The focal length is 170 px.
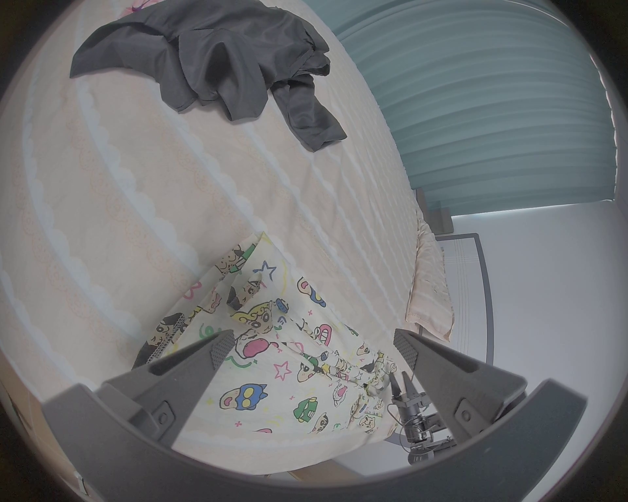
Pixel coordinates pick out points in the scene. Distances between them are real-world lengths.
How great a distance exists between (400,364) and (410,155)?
144.9 cm

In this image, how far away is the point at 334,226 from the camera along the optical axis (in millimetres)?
294

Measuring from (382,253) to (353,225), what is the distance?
174 millimetres

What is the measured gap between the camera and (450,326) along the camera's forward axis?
74.3 cm

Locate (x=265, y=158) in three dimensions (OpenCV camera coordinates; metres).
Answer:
(-0.062, -0.120, 0.199)

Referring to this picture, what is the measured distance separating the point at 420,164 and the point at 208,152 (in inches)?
61.43

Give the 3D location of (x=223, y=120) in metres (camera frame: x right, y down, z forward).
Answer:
(-0.107, -0.157, 0.157)

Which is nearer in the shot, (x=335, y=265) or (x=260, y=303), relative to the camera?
(x=260, y=303)

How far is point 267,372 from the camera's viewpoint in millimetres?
161

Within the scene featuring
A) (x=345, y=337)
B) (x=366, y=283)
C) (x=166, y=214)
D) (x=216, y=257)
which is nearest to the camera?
(x=166, y=214)

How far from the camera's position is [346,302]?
30.7 centimetres

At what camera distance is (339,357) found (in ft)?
0.872

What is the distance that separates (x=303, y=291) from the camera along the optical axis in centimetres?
22.6

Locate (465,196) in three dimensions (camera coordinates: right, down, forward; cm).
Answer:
(138.8, -49.7, 118.0)

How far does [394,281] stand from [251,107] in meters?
0.579

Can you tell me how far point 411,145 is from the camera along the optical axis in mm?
1088

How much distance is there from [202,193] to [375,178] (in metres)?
0.493

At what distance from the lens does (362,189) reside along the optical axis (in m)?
0.400

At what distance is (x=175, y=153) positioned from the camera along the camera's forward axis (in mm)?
120

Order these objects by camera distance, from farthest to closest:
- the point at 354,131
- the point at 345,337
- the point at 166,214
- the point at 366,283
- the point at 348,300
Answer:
the point at 354,131 → the point at 366,283 → the point at 348,300 → the point at 345,337 → the point at 166,214

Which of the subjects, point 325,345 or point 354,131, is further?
point 354,131

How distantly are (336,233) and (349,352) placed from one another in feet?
0.746

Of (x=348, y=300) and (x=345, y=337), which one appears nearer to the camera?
(x=345, y=337)
